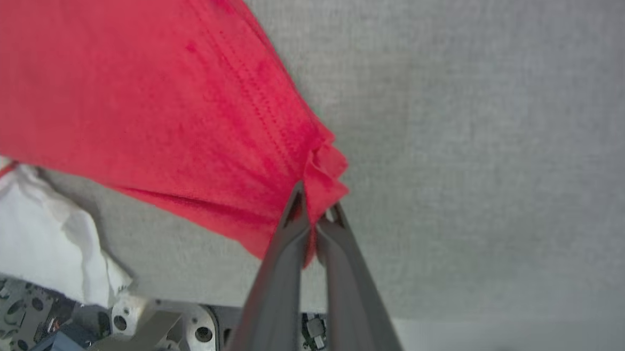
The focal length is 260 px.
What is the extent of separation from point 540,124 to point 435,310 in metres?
0.111

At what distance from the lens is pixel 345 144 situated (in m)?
0.130

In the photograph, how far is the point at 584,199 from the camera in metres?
0.127

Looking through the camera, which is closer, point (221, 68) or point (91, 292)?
point (221, 68)

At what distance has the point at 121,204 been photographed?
15.7cm

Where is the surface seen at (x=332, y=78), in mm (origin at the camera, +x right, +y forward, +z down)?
(10, 124, -47)

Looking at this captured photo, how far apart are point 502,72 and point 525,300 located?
12.2 centimetres

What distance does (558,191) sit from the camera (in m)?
0.128

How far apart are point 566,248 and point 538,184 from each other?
39 millimetres

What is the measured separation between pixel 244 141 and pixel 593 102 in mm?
173

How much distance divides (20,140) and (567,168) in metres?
0.310

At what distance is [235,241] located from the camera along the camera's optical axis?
0.153 meters

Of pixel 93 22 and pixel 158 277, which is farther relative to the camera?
pixel 158 277

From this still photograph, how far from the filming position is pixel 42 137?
148 mm

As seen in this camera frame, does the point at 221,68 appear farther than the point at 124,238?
No

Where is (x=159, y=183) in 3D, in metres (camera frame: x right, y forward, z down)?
(-0.085, 0.143, 0.004)

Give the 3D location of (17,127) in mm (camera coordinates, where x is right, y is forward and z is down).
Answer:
(-181, 147, -29)

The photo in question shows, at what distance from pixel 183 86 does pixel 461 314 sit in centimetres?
19.4

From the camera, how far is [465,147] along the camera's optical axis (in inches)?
5.03

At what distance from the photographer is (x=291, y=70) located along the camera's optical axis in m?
0.124

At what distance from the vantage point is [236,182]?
13.4cm
